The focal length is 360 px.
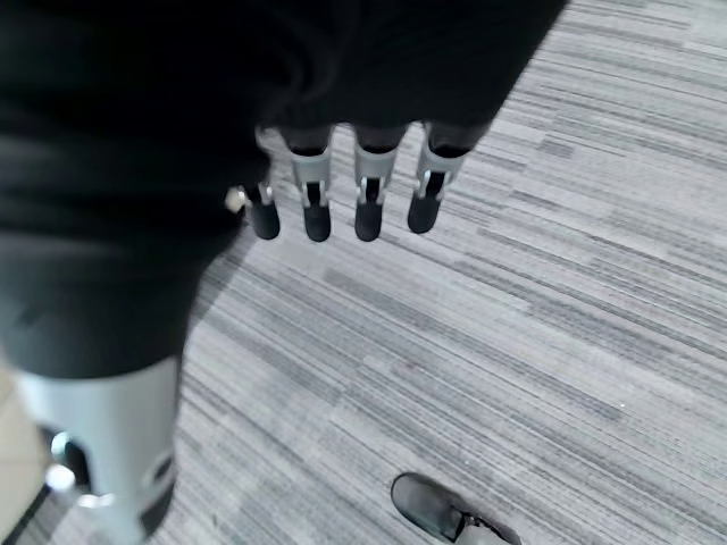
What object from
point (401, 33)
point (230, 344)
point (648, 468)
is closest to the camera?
point (401, 33)

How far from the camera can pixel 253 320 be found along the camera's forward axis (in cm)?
67.9

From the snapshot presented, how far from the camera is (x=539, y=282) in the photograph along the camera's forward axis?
0.576 metres

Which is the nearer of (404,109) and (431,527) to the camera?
(404,109)

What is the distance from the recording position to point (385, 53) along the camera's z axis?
2.59 inches

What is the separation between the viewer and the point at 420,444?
21.23 inches

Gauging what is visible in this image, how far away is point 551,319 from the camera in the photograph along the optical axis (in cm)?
55.3

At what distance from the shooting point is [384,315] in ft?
2.029

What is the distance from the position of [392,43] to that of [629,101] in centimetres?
85.1

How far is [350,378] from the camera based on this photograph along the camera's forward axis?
0.597m

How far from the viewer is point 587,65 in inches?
28.45

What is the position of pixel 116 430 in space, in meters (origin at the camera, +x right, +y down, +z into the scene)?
(-0.042, 0.026, 0.065)

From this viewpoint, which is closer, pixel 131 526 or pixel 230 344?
pixel 131 526

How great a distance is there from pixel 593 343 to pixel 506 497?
0.254 meters

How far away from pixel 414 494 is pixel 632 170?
2.080ft

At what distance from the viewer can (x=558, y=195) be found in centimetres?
62.2

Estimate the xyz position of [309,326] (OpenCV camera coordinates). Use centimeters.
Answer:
(-6.7, 6.6, 64.6)

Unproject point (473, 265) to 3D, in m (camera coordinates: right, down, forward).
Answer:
(0.216, -0.042, 0.612)

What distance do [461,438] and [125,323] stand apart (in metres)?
0.555

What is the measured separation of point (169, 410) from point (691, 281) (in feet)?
2.334

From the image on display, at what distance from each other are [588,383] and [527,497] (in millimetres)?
182

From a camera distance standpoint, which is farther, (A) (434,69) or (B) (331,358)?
(B) (331,358)

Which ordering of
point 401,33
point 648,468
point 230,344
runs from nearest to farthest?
point 401,33
point 648,468
point 230,344
